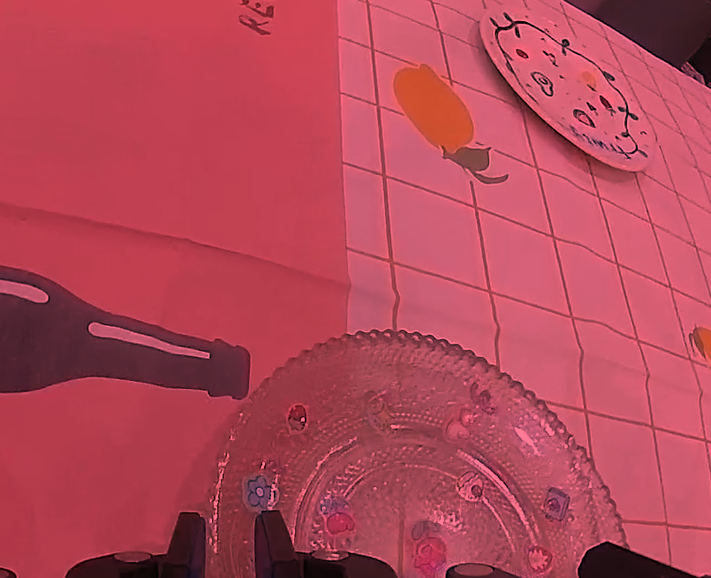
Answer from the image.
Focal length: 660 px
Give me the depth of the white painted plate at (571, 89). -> 41.8 centimetres
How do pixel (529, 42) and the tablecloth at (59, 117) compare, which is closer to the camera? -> the tablecloth at (59, 117)
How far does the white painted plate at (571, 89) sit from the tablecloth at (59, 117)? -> 32.6 centimetres
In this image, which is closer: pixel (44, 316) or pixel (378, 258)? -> pixel (44, 316)
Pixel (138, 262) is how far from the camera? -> 21.5 centimetres
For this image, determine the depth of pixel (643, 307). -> 33.9 centimetres
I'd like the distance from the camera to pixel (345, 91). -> 31.3 centimetres
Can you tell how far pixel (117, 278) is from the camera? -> 20.8 centimetres
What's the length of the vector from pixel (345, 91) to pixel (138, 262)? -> 14.9 centimetres
